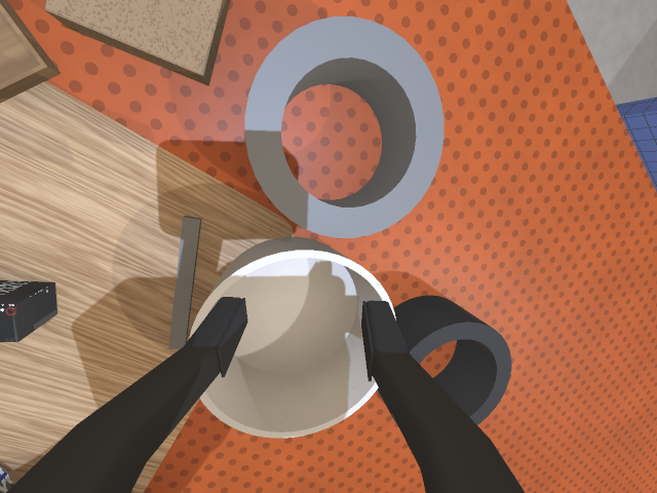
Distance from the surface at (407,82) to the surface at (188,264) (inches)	6.8 inches
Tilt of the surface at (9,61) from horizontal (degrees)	0°
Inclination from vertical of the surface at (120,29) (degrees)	90°
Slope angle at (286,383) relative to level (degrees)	85°
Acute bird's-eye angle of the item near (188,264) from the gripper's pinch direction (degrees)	79°
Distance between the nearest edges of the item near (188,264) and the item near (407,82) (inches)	1.8 inches
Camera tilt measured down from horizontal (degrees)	70°
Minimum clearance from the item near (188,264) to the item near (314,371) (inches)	0.5 inches
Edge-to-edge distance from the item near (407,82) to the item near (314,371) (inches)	0.3 inches
